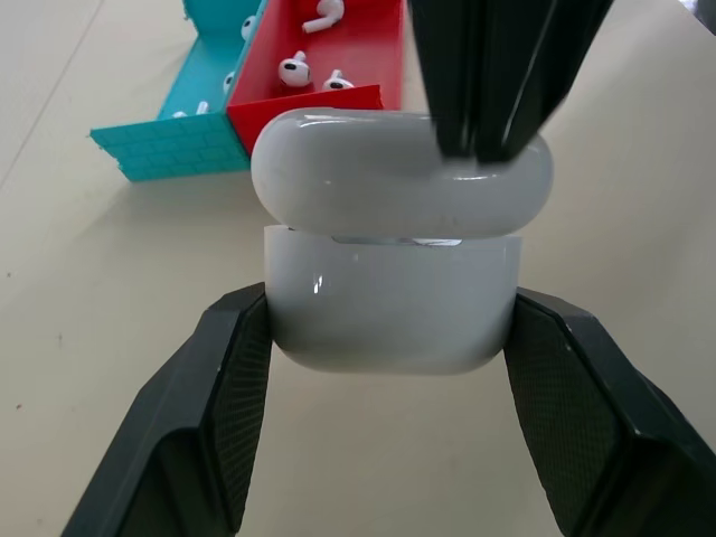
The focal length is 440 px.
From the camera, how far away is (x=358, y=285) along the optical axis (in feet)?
0.266

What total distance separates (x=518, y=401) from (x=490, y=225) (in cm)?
3.6

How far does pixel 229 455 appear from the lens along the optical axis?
0.065m

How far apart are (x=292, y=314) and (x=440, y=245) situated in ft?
0.101

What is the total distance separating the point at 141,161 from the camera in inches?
11.06

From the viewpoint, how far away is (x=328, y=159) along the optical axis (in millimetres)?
74

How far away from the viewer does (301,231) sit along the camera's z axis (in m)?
0.081

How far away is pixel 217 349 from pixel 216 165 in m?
0.225

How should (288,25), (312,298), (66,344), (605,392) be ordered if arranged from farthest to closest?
(288,25)
(66,344)
(312,298)
(605,392)

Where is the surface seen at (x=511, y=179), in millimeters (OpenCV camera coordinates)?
(26, -15, 73)

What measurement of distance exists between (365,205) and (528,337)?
0.040 m

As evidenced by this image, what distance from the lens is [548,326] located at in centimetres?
7.5

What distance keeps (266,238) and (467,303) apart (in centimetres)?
4.1

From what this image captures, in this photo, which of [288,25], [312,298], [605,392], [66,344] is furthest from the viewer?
[288,25]

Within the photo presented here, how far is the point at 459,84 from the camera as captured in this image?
2.56 inches

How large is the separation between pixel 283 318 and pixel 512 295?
45 millimetres

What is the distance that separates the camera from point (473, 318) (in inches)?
3.24

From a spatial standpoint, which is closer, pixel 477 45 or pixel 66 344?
pixel 477 45

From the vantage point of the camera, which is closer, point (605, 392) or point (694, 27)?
point (605, 392)

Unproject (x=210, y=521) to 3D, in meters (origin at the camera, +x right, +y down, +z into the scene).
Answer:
(-0.022, 0.037, 0.065)

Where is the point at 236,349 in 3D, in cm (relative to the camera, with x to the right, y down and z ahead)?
(-1.9, 1.2, 6.9)

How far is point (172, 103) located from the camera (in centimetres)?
34.3

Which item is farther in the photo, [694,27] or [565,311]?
[694,27]
